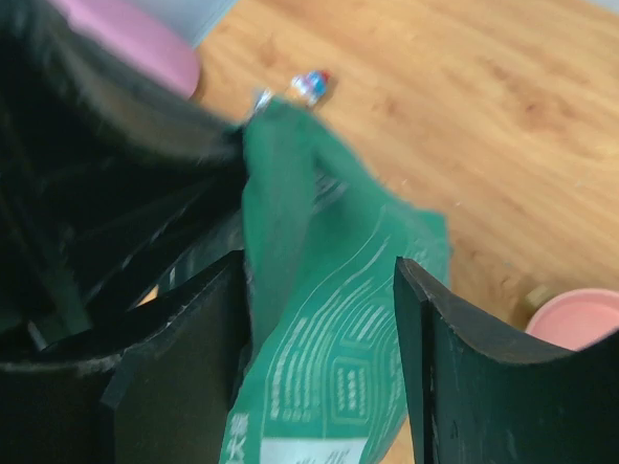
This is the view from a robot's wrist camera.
- Does the end effector have to travel left to line up with the pink bowl seen at 578,317? Write 1 for yes and 0 for no.
- 0
- how far forward along the gripper's axis is the pink bowl seen at 578,317 relative to the finger tips
- 4.2 in
